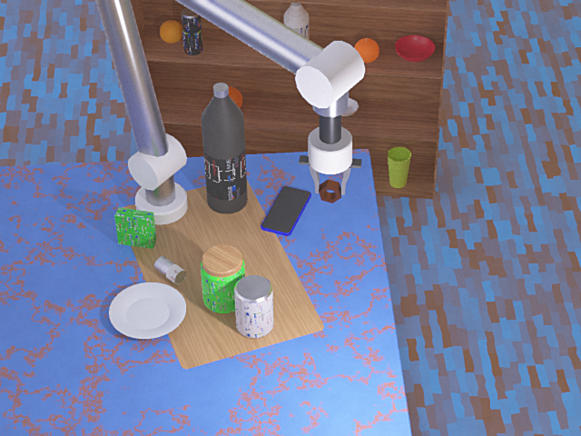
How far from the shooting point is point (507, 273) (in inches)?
159.93

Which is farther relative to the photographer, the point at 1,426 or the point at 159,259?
the point at 159,259

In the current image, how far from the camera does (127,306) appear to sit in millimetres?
2932

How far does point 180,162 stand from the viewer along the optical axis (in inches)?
120.11

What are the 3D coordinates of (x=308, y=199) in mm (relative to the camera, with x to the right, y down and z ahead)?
(38, -40, 3152)

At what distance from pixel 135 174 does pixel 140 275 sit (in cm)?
21.5

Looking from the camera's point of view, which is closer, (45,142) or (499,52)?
(45,142)

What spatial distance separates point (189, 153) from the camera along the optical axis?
4446 mm

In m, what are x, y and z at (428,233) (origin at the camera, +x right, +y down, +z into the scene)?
(0.397, 0.046, 4.183)

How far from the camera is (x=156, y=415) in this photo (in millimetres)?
2735

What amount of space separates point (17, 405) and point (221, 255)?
485mm

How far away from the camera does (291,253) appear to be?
3.04 m

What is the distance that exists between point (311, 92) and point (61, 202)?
33.30 inches

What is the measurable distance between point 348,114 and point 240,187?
1.15 meters

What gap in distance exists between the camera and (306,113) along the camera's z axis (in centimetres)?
422.6

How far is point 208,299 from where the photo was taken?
114.30 inches

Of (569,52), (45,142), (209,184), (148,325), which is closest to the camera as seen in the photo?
(148,325)
